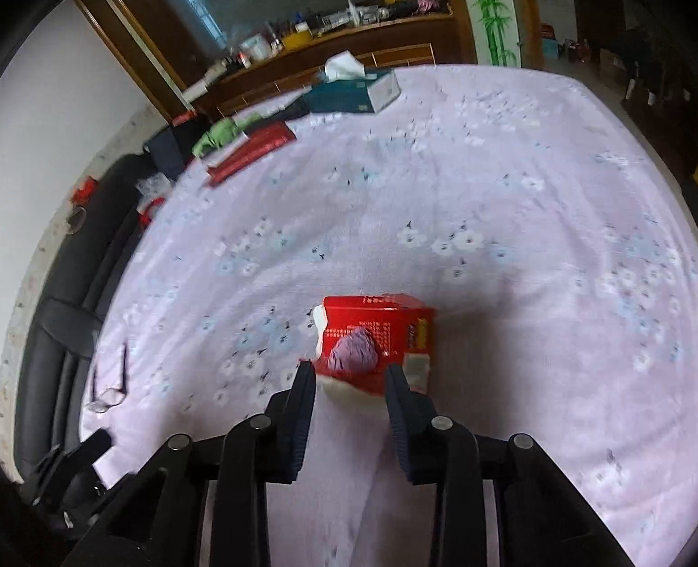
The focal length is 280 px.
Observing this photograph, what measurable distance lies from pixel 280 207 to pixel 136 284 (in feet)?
1.000

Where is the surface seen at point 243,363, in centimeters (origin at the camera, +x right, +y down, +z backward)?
(-9.3, 7.0, -22.4)

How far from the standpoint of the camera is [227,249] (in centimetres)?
31.3

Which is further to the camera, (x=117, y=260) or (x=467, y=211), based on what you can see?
(x=117, y=260)

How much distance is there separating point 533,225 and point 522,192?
0.139 ft

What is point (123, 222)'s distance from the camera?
3.052 feet

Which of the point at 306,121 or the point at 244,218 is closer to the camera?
the point at 244,218

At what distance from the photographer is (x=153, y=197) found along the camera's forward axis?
0.970 metres

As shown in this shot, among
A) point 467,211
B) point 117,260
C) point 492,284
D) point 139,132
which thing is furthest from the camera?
point 139,132

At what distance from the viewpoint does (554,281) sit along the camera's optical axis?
16.8cm

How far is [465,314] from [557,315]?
72 millimetres

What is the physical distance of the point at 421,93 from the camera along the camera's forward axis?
0.375 m

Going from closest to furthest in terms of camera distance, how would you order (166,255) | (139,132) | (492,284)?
(492,284) < (166,255) < (139,132)

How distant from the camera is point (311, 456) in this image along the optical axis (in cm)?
16.5

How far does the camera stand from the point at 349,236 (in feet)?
0.836

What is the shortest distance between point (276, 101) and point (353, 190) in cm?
48.9

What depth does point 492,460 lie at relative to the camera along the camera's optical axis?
59 mm

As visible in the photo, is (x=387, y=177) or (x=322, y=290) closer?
(x=322, y=290)

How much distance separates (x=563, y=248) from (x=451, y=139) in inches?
7.42

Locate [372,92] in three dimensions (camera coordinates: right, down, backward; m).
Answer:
(0.035, -0.288, -0.341)

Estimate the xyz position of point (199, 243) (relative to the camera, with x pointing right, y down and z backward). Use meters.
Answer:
(-0.212, -0.059, -0.348)

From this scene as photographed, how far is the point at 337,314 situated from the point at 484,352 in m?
0.104

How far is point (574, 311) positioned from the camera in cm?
15.2
